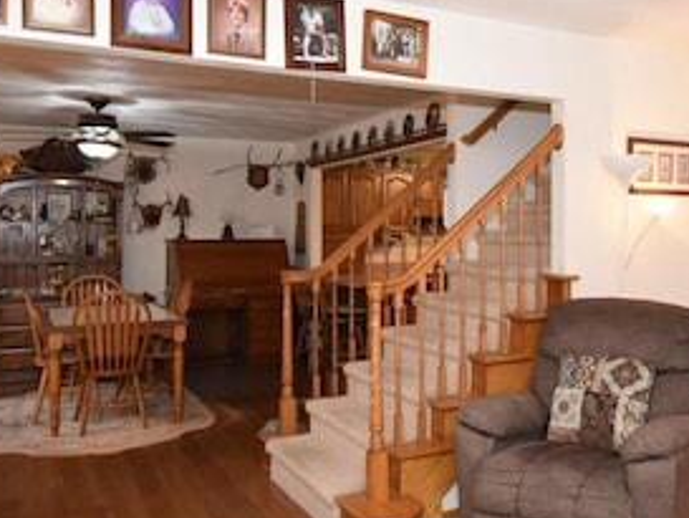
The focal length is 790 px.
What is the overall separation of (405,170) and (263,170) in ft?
5.91

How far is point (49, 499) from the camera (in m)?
4.43

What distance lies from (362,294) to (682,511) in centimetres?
499

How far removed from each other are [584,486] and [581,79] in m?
2.35

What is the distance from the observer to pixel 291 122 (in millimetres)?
7796

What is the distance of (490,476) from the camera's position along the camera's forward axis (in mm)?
3119

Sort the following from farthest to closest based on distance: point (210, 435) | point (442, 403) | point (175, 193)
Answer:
point (175, 193)
point (210, 435)
point (442, 403)

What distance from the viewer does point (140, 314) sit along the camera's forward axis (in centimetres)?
622

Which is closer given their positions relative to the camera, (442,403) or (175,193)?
(442,403)

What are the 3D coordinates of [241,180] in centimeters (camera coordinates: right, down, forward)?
(-116, -91, 940)

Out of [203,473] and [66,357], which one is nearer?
[203,473]

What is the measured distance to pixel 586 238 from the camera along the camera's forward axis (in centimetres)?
429

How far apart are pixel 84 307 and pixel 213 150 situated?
3.58 metres

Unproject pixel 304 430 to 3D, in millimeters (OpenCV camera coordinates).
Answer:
(-241, 1114, 5198)

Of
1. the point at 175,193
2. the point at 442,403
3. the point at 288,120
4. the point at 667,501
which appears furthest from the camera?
the point at 175,193

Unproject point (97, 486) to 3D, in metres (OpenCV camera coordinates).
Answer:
(-1.35, 1.27, 4.62)

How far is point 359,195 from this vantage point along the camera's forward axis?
27.3 ft

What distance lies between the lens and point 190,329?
8636 millimetres

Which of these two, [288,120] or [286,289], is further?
[288,120]

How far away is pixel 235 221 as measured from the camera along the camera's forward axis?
9.36m

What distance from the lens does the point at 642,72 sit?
4426 mm

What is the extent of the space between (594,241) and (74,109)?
5014mm

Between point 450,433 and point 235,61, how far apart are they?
1.98 m
